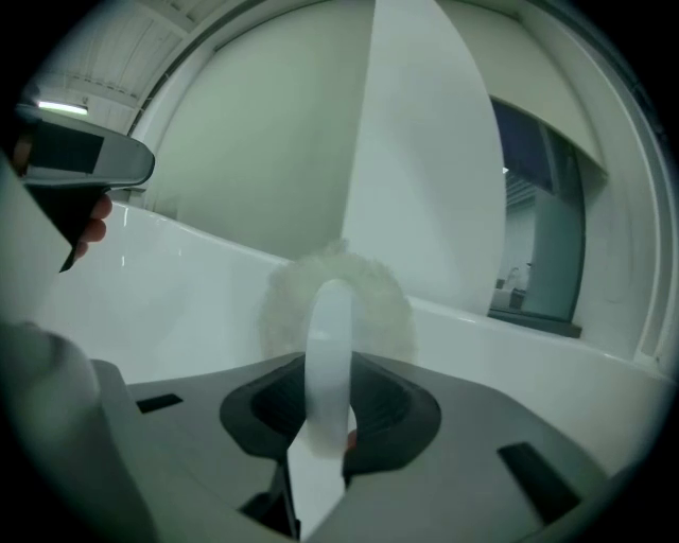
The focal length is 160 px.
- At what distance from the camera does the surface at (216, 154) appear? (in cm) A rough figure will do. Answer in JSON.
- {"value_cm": 45}
